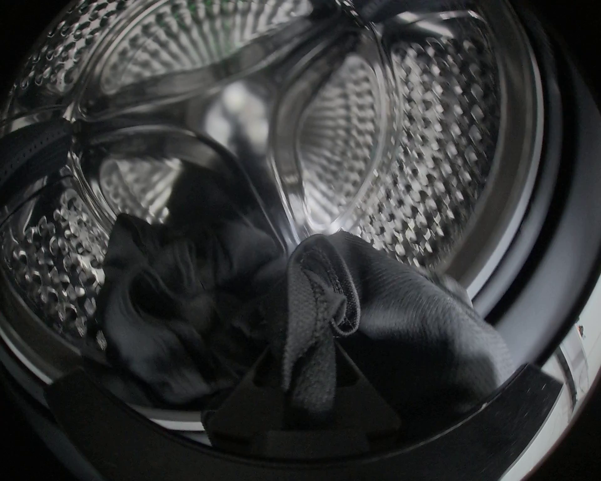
Query: Looking at this photo, what's the depth of the point at (240, 150)?
(1) 3.1 in (2) 6.6 in (3) 1.5 in
Result: (2)
Query: Is the point at (175, 117) less than 2 in away from where the picture was taken?
(1) No (2) Yes
Result: (1)
Query: Depth estimate for the point at (184, 162), please.
(1) 8.8 in (2) 6.2 in (3) 4.4 in
Result: (2)
Query: From this vantage point, how far off is the point at (204, 116)?
(1) 5.2 in (2) 3.4 in
Result: (1)
Query: Distance from camera to the point at (200, 103): does it exceed 2.1 in?
(1) No (2) Yes
Result: (2)
Query: Please compute the straight-line distance between the point at (204, 116) and the point at (240, 150).
(1) 2.2 in (2) 1.3 in
Result: (1)
